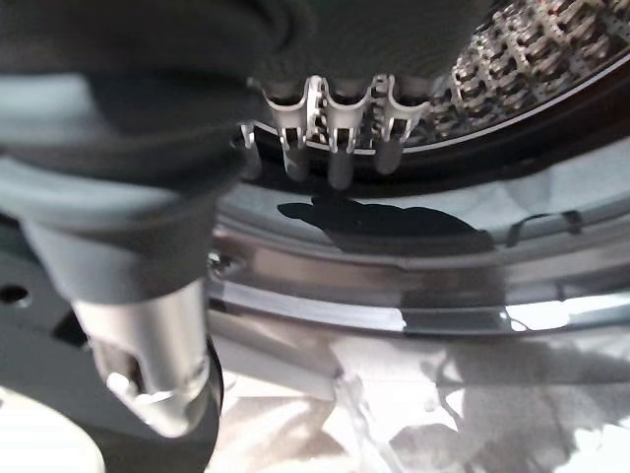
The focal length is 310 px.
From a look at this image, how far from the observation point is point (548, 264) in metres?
0.179

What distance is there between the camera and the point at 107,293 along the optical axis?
2.50 inches

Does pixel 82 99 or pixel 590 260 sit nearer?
pixel 82 99

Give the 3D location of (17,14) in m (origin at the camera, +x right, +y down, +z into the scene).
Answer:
(-0.035, -0.029, 0.038)

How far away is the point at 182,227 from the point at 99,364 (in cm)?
4.7

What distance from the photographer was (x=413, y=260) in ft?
0.636

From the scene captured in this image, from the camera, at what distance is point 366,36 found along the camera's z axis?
63 millimetres

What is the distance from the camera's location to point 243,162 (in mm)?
67

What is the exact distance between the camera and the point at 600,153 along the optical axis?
0.164 meters

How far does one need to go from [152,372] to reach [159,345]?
0.034 ft

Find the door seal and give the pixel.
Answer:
(393, 286)

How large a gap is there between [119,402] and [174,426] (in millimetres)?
112

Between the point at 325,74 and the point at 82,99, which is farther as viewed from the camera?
the point at 325,74

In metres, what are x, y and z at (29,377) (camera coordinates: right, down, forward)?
(-0.134, 0.062, 0.153)

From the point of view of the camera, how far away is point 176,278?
67mm

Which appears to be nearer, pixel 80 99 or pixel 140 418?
pixel 80 99

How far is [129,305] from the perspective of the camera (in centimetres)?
6.6

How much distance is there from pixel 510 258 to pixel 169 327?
0.189 metres
